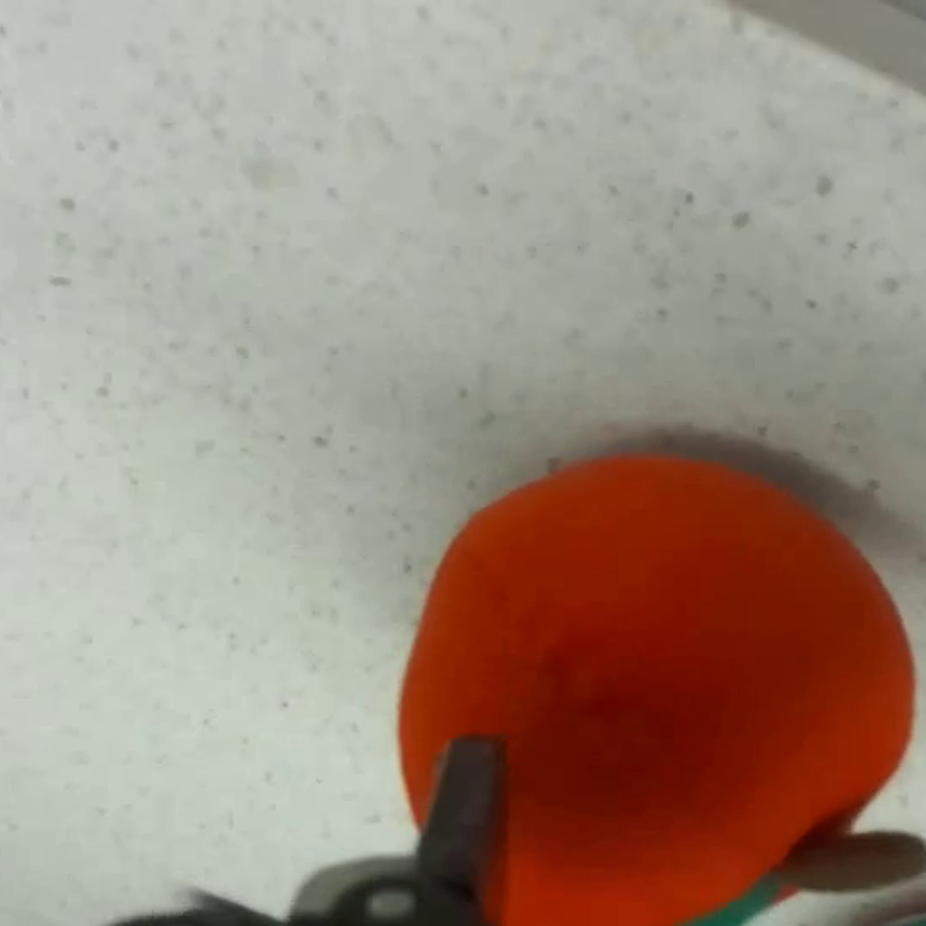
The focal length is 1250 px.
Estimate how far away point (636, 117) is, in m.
0.178
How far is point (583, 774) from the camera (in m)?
0.179
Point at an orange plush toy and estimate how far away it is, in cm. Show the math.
Location: (663, 626)
Opposite edges: (408, 796), (879, 580)
Span in the image = √((879 - 408)² + (796 - 580)²) = 518 px
Actual span ≈ 8.0 cm
Distance = focal length · actual span / span in the image = 1250 · 8.0 / 518 = 19.3 cm
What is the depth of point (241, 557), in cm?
26.4
